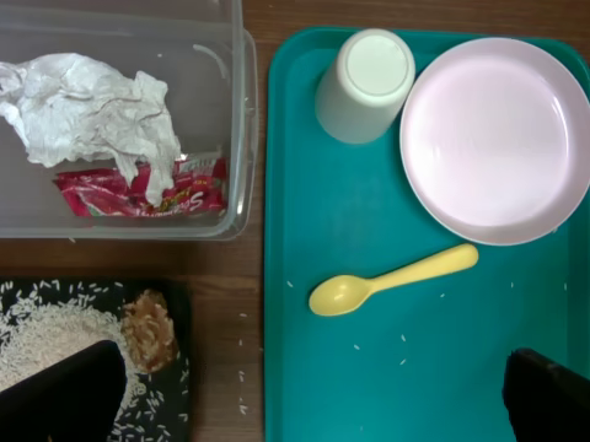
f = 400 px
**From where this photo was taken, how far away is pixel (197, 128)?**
0.354 metres from the camera.

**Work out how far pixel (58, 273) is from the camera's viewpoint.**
Looks like 0.354 metres.

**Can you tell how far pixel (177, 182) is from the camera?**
Roughly 0.319 metres from the viewpoint.

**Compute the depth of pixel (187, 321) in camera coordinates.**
It's about 0.353 metres away.

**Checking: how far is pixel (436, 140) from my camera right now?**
Close to 0.362 metres.

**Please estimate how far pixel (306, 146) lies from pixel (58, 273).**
About 0.242 metres, straight-line.

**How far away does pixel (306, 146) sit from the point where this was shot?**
Somewhere near 0.361 metres.

